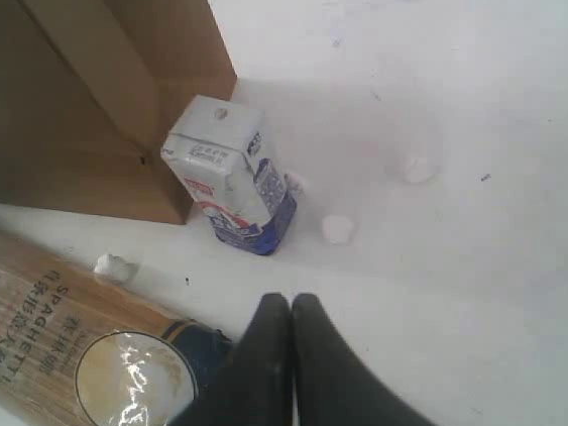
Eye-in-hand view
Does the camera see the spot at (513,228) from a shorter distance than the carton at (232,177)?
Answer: Nope
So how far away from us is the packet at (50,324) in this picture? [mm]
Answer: 296 millimetres
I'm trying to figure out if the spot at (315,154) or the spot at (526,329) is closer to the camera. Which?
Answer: The spot at (526,329)
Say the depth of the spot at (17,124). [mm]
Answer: 283 millimetres
